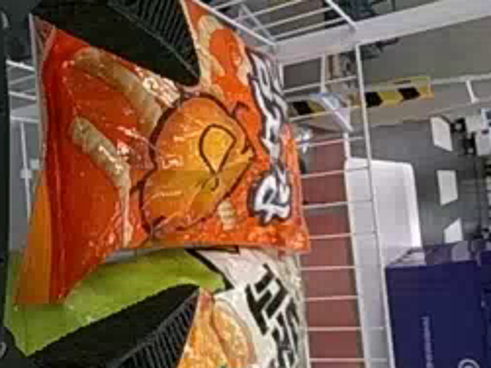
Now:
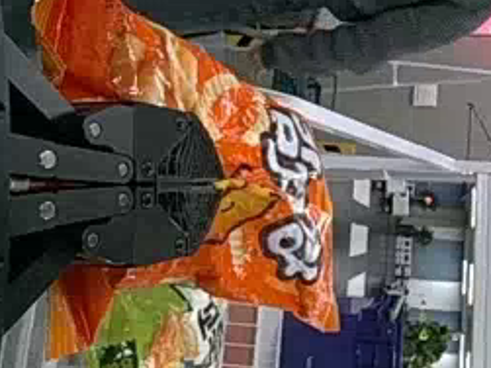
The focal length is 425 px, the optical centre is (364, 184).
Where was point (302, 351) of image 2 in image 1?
[415, 310]
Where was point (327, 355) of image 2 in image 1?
[446, 312]
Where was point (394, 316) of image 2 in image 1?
out of view
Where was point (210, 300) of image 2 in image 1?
[265, 268]
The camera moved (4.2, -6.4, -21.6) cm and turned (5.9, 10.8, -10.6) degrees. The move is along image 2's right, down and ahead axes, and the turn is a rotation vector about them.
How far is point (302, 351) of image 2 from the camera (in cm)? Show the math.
Same point in image 1: (415, 310)
Lens distortion: small
Without the rotation = (415, 310) rotated by (-5.9, -10.8, 10.6) degrees = (306, 359)
Shift in y = 359 - 351 = 8 px, too small to triangulate
Estimated depth ≈ 118.2 cm
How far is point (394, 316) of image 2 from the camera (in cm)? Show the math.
Same point in image 1: out of view, so can't triangulate
Estimated depth ≈ 115.3 cm
